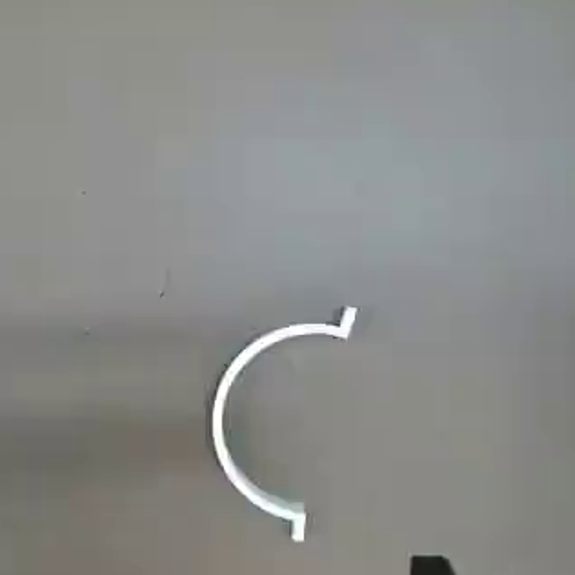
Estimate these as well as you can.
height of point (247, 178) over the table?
Its height is 0.0 cm.
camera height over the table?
The camera is at 56.7 cm.
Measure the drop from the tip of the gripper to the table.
The tips are 41.7 cm up.
